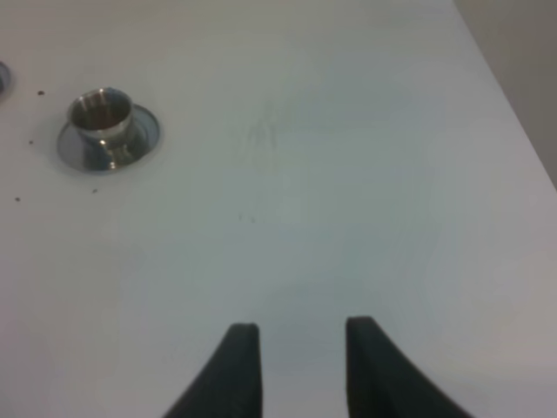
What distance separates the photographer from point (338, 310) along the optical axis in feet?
1.365

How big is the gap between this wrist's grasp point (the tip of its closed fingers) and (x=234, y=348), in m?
0.022

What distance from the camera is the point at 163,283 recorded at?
0.434 metres

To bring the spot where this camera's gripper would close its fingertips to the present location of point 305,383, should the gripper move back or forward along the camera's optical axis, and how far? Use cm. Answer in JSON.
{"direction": "forward", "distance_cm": 26.0}

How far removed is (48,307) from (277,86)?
33.3 cm

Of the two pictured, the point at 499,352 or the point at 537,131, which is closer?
the point at 499,352

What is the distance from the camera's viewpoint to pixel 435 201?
48.5cm

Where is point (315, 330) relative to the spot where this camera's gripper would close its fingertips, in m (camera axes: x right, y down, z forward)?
(0.025, 0.060, 0.285)

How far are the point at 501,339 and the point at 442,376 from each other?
0.058 meters

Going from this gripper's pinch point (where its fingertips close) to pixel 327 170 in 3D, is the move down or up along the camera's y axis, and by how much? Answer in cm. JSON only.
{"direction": "up", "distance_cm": 7.2}

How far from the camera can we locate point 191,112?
1.863 feet

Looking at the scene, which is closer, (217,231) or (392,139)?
(217,231)

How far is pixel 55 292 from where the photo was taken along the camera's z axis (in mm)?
430

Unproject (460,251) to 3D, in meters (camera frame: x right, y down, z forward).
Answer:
(0.157, 0.033, 0.450)

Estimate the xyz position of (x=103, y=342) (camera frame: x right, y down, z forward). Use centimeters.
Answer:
(-13.2, 9.9, 40.2)

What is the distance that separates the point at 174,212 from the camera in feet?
1.578

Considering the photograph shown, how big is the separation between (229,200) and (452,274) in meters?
0.206

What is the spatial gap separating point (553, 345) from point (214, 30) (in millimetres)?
512

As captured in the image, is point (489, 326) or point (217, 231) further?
point (217, 231)

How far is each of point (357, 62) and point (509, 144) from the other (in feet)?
0.652

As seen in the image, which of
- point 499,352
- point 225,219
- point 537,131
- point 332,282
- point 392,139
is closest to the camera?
point 499,352

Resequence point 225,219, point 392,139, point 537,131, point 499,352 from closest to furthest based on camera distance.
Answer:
point 499,352
point 225,219
point 392,139
point 537,131

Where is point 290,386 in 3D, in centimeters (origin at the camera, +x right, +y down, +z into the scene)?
(1.0, 12.5, 37.8)

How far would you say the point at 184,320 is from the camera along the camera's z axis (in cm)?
41.2

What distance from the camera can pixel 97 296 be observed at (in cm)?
42.7

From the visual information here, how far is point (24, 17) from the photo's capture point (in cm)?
68.8

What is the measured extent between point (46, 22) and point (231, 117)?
0.308 metres
